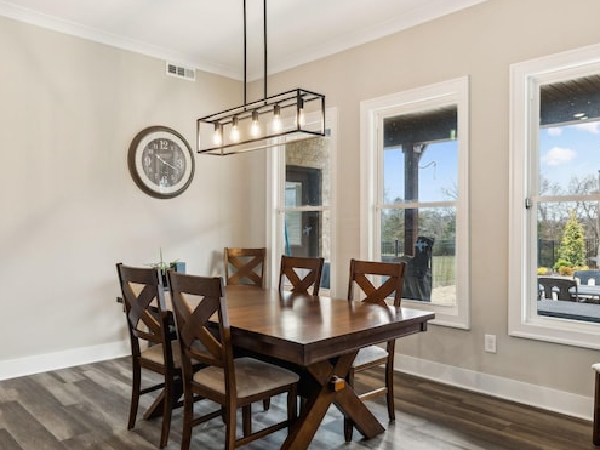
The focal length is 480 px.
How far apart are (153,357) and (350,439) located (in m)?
1.22

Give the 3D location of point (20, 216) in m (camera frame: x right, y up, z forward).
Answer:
(-2.28, 0.07, 3.88)

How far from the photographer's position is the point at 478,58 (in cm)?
357

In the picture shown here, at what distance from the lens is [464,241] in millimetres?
3623

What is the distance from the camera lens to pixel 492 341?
136 inches

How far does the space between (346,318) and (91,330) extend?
9.23 feet

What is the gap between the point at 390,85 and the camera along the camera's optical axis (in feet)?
13.5

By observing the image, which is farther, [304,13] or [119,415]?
[304,13]

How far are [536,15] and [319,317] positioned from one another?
2548 mm

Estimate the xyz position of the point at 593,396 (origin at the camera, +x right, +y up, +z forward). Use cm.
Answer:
(183, -107, 299)

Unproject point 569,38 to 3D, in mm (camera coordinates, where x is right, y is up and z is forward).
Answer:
(1752, 1215, 3125)

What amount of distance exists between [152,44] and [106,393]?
3177mm

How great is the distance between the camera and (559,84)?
3264mm

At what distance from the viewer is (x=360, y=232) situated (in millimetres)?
4300

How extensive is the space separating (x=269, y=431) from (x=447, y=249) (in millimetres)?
2177

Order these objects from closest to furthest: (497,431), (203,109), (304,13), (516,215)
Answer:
(497,431) < (516,215) < (304,13) < (203,109)

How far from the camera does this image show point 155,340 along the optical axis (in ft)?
8.76

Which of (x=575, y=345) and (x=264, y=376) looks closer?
(x=264, y=376)

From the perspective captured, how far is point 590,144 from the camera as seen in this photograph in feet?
10.3

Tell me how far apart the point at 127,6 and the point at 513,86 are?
9.88 ft

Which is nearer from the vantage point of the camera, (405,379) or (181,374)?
(181,374)

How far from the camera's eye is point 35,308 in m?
3.97

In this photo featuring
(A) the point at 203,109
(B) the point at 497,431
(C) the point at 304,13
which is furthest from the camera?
(A) the point at 203,109
